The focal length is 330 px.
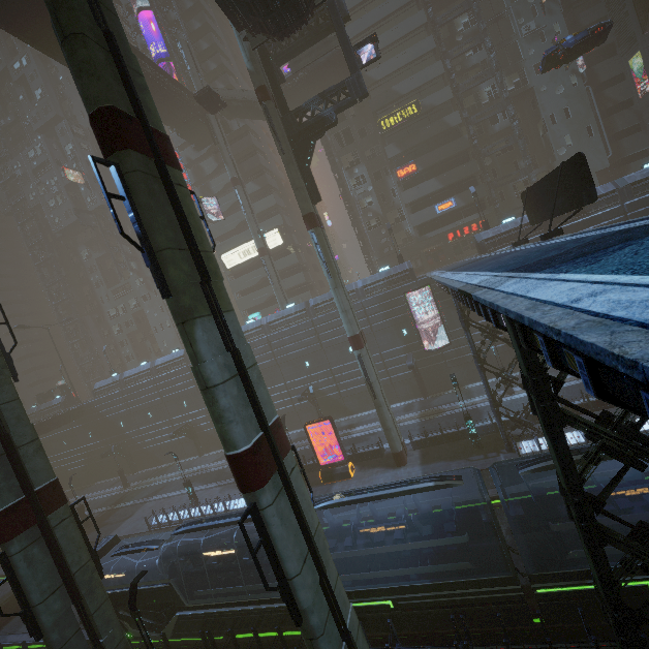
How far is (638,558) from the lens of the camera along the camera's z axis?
7.55 metres

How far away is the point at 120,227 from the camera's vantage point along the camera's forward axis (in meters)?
7.40

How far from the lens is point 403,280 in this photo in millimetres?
34620

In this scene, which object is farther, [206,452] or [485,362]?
[206,452]

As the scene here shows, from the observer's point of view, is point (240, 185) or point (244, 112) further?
point (244, 112)

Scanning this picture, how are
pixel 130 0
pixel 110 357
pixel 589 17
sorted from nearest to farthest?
pixel 589 17, pixel 130 0, pixel 110 357

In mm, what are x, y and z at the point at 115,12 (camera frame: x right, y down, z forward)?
(-6000, -8934, 9469)

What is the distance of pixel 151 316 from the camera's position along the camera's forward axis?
6022 centimetres

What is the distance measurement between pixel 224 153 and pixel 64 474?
54154 mm

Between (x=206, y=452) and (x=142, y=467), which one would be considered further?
(x=142, y=467)

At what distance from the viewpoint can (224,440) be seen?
27.7 feet

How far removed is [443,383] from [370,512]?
2251 cm

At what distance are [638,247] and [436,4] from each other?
5433 cm

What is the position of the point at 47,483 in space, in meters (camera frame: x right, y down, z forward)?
(-10.97, 6.28, 13.04)

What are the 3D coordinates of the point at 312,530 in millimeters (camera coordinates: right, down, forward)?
(-355, 6183, 9912)

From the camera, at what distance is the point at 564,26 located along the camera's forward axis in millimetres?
37370

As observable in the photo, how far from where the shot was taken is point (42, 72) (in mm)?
57271

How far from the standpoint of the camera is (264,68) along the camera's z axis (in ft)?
76.5

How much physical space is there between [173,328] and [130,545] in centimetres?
4628

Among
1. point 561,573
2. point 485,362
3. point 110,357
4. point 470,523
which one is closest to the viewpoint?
point 561,573

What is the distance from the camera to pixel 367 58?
21.9 meters

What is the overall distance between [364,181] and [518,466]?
40351mm

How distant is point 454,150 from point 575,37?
1547cm
